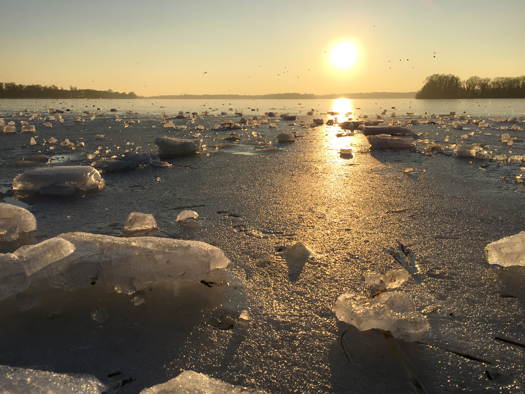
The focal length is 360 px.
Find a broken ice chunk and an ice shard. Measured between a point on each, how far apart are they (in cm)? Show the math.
Broken ice chunk: pixel (128, 262), depth ~ 48.5 cm
Ice shard: pixel (60, 177), depth ~ 91.8 cm
Difference in the image plane ~ 36.3 cm
Depth difference = 91.8 - 48.5 = 43.3 cm
Straight-line distance = sqrt(difference in the image plane**2 + depth difference**2) = sqrt(36.3**2 + 43.3**2) = 56.5 cm
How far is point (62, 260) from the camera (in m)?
0.478
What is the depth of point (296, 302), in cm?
47.3
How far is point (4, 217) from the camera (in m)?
0.651
